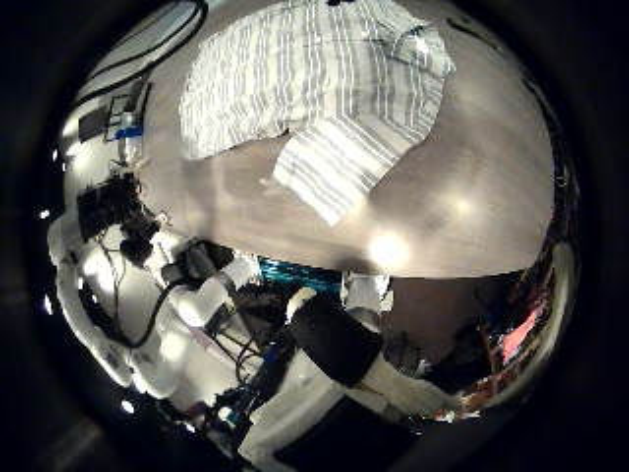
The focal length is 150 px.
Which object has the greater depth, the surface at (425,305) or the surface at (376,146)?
surface at (425,305)
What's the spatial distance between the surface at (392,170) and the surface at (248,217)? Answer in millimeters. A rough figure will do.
345
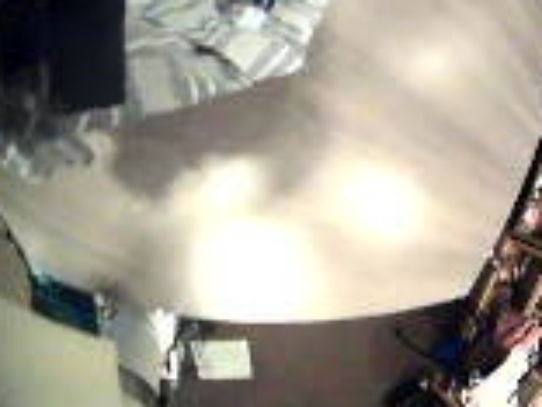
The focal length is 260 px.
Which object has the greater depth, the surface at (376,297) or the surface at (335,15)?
surface at (376,297)
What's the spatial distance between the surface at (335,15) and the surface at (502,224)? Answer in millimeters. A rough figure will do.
476
